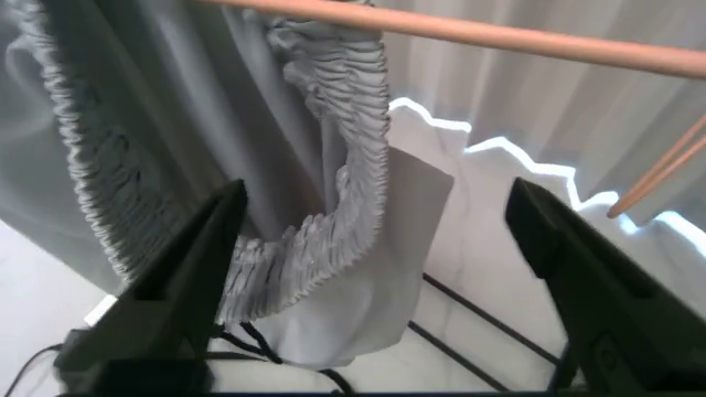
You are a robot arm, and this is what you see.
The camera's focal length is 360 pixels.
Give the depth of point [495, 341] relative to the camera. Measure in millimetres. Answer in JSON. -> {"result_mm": 957}
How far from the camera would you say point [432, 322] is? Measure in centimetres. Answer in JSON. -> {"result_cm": 100}
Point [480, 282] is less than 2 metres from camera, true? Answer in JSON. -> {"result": true}
